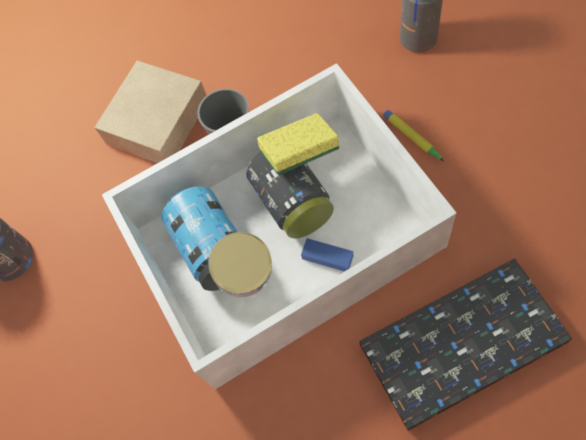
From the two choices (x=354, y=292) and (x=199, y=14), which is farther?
(x=199, y=14)

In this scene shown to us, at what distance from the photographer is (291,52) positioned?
46.06 inches

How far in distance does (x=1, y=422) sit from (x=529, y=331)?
0.761 meters

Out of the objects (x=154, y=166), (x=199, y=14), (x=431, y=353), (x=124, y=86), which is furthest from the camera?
(x=199, y=14)

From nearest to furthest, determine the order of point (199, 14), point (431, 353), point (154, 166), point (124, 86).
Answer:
point (431, 353) → point (154, 166) → point (124, 86) → point (199, 14)

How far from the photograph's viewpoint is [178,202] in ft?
3.167

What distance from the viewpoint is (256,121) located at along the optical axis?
3.255 feet

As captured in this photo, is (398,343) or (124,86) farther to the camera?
(124,86)

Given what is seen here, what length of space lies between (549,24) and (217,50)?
1.902 ft

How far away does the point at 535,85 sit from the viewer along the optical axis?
1.086 meters

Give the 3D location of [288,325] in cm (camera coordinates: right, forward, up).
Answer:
(-0.6, 88.3, -14.2)

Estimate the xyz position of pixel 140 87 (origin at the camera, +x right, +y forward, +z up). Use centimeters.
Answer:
(-25.6, 110.5, 22.2)

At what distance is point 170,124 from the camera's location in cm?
106.7

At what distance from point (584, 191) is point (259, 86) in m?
0.554

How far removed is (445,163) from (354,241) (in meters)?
0.198

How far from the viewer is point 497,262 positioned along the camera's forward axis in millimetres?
970

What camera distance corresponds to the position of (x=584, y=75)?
108.4 cm

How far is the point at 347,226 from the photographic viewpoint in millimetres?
1017

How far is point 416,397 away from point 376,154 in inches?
14.54

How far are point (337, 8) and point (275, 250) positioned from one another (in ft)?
1.582

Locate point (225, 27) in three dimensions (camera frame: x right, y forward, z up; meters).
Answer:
(-0.123, 1.210, 0.353)

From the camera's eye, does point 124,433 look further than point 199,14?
No

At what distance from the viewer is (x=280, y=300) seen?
979 millimetres
